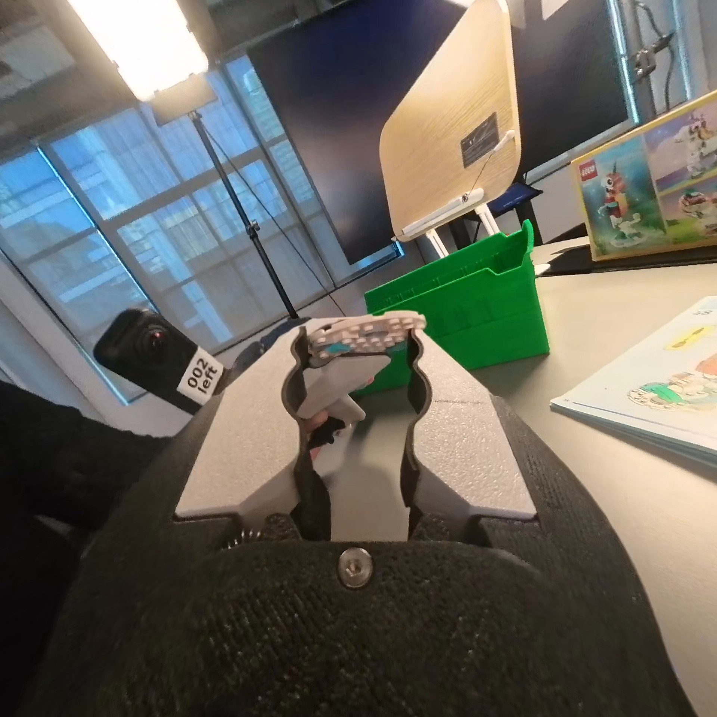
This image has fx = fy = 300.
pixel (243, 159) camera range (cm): 261.9
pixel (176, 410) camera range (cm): 283.6
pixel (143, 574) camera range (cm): 5.3
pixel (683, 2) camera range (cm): 299.8
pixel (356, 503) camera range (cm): 23.4
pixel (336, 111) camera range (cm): 136.0
